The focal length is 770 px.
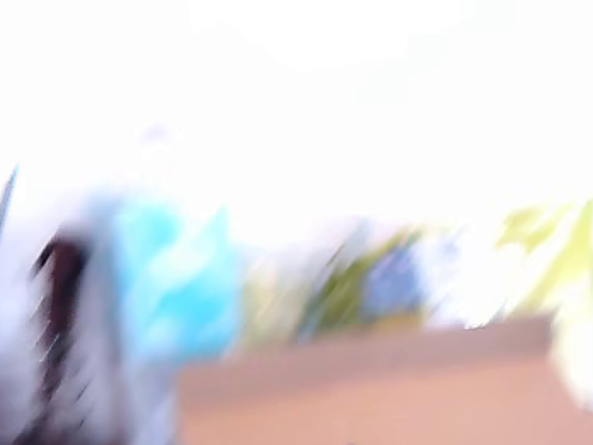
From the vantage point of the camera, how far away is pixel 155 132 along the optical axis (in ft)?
2.330

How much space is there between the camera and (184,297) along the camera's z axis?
2.131ft

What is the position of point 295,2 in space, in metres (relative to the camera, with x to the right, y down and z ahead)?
(0.000, -0.199, 0.731)

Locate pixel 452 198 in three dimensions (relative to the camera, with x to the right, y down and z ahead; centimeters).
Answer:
(16.4, -2.5, 81.2)

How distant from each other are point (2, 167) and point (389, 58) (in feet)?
1.215

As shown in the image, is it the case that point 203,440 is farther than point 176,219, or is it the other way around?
point 176,219

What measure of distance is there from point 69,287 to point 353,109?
321 millimetres

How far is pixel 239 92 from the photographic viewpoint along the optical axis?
2.390 feet

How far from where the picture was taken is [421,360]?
428 millimetres

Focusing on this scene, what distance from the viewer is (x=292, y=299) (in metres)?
0.732

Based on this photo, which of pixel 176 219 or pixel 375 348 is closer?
pixel 375 348

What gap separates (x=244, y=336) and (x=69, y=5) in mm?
320

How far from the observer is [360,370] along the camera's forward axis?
41.8 centimetres

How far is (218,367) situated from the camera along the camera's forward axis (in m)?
0.391

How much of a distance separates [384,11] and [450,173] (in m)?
0.174

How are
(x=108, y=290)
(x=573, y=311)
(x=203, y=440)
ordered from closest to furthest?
(x=203, y=440) < (x=108, y=290) < (x=573, y=311)

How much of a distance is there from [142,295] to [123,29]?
23.2 centimetres

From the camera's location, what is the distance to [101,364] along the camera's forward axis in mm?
652

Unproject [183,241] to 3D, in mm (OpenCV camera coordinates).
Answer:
(-95, 16, 647)

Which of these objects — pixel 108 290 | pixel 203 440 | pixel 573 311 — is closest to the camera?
pixel 203 440

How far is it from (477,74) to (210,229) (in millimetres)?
329

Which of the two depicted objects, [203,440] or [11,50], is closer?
[203,440]

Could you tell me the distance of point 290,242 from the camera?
0.766 meters
